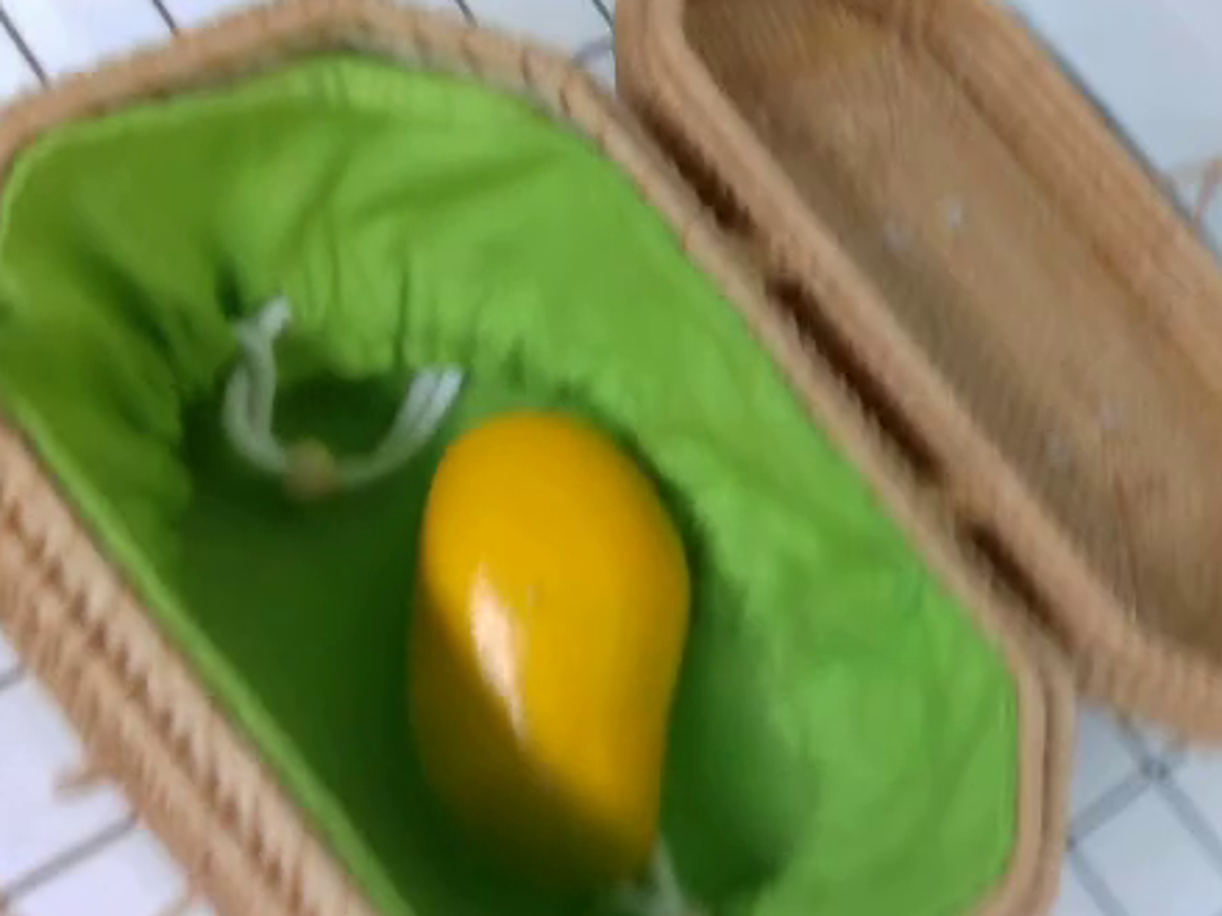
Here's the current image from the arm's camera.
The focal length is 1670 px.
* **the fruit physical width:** 6.1 cm.
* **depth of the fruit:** 37.1 cm.
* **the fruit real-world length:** 10.5 cm.
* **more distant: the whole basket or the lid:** The lid.
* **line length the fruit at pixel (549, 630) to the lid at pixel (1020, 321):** 23.6 cm.
